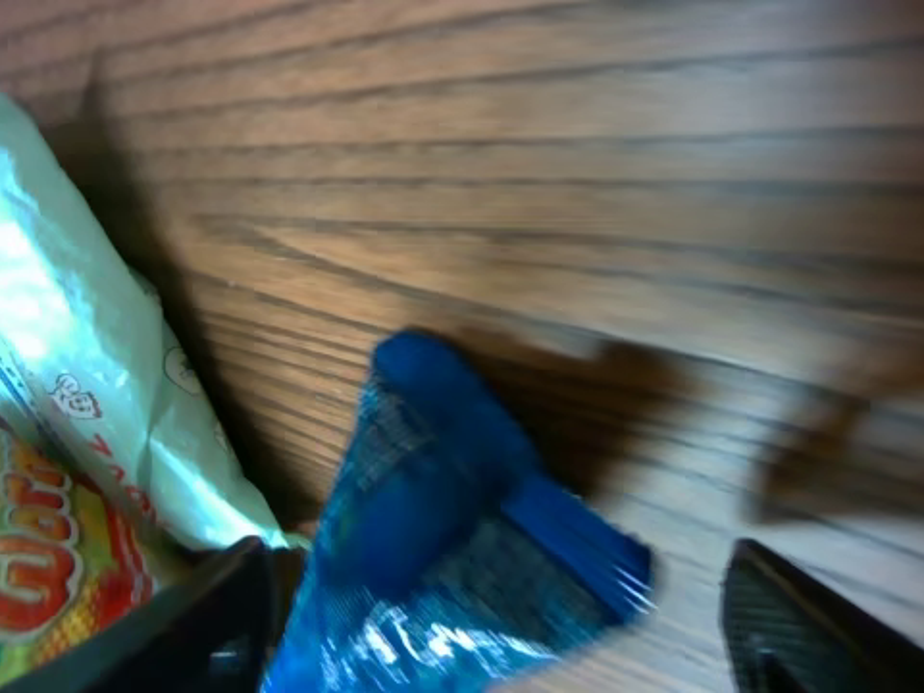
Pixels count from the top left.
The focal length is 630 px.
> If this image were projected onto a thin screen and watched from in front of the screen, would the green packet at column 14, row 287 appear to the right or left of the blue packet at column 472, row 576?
Left
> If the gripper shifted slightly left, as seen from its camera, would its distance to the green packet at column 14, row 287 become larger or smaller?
Smaller
